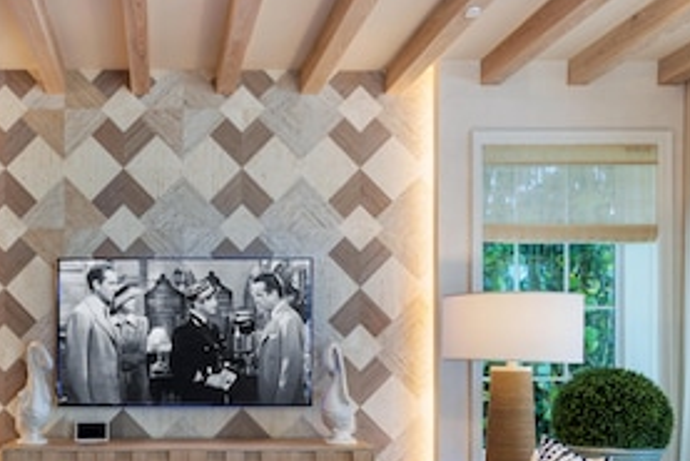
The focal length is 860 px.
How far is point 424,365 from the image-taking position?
17.0ft

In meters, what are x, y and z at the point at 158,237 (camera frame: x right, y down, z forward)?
(-1.10, 0.04, 4.96)

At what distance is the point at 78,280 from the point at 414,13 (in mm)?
2287

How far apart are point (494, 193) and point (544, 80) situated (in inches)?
27.4

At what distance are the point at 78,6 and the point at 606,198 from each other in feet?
10.3

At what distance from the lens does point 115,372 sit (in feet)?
15.6

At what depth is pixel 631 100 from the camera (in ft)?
17.6

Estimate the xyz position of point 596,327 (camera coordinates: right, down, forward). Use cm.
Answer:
(147, 61, 539)

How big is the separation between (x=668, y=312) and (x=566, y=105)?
4.36ft

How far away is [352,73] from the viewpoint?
17.4ft

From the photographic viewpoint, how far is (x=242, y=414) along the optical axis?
4.93 m

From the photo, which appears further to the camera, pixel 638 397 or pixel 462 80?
pixel 462 80

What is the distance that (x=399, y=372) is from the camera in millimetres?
5148

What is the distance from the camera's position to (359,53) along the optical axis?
197 inches

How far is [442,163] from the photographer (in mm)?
5137

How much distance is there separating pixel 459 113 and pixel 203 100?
148 cm

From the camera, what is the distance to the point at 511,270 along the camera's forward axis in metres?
5.27

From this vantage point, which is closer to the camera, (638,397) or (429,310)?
(638,397)

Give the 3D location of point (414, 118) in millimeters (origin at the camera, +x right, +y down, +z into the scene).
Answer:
(382, -640, 5336)

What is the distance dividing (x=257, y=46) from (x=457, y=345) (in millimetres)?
1928
